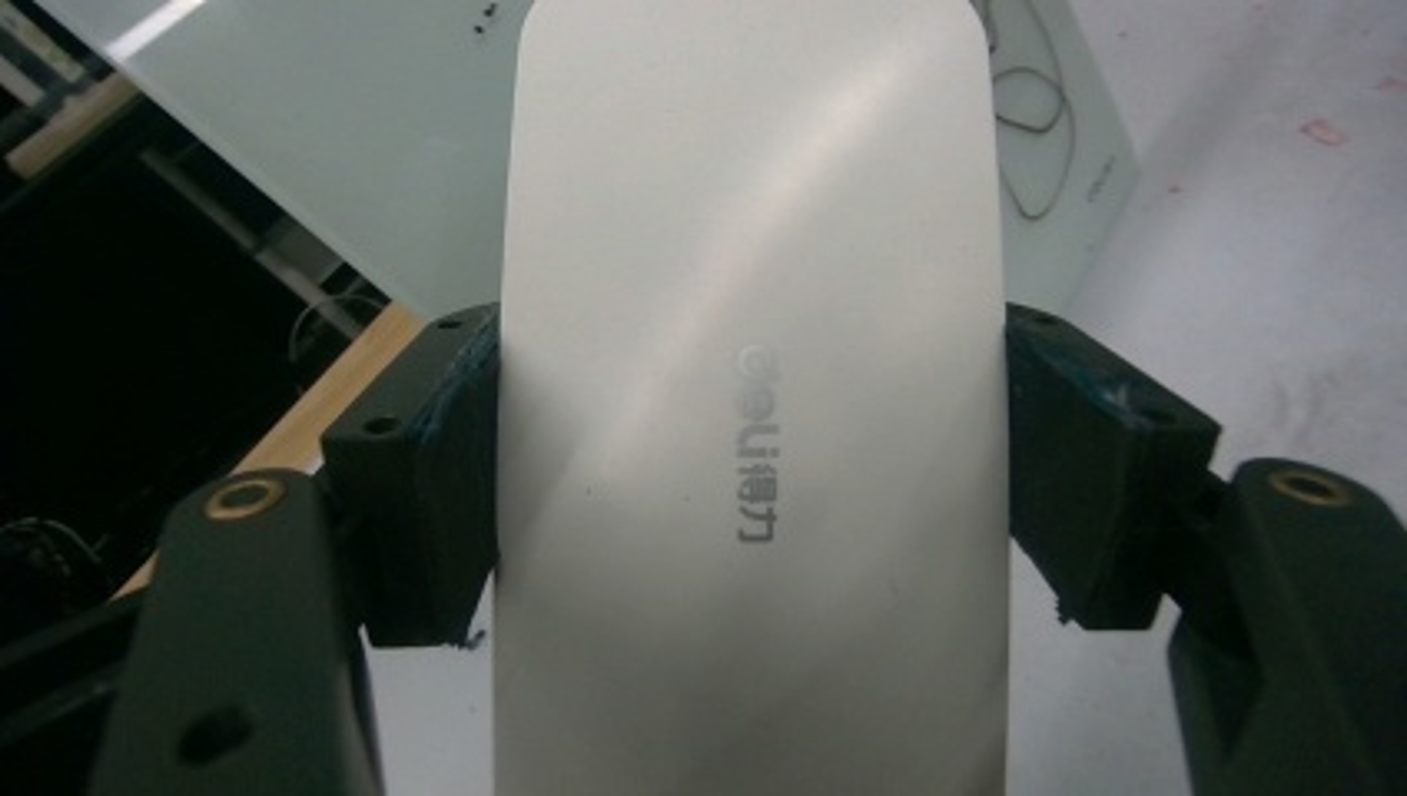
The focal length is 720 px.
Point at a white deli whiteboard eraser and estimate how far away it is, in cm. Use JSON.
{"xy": [748, 601], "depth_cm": 8.9}
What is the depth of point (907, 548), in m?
0.089
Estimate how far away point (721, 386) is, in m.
0.087
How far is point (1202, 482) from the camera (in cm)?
6.8
